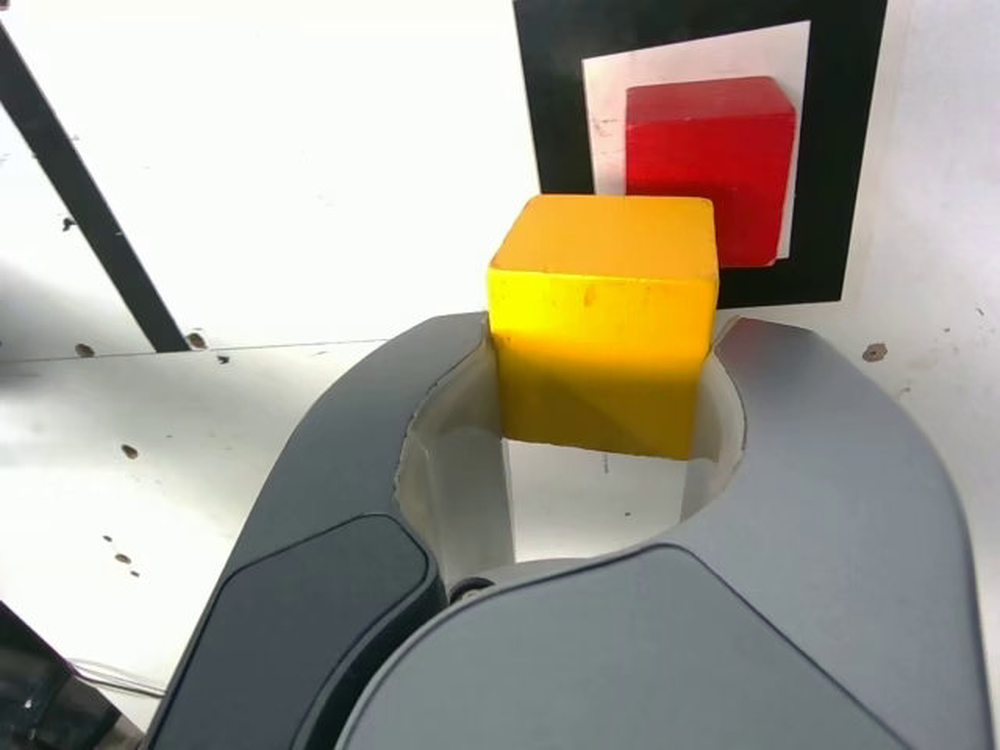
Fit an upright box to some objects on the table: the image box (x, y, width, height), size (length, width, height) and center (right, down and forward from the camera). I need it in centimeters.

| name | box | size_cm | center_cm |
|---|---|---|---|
| red cube | [625, 77, 172, 190] | [4.0, 3.9, 4.0] | [5.5, -5.9, 17.1] |

